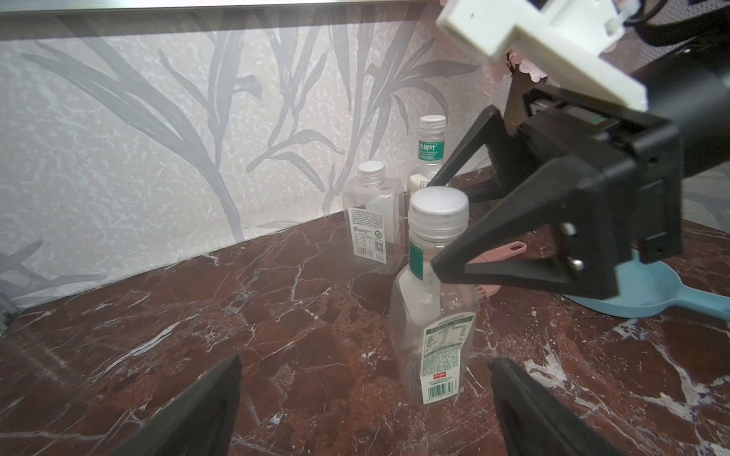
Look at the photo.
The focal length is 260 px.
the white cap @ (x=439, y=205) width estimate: 4 cm.
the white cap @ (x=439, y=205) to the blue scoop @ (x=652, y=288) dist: 39 cm.
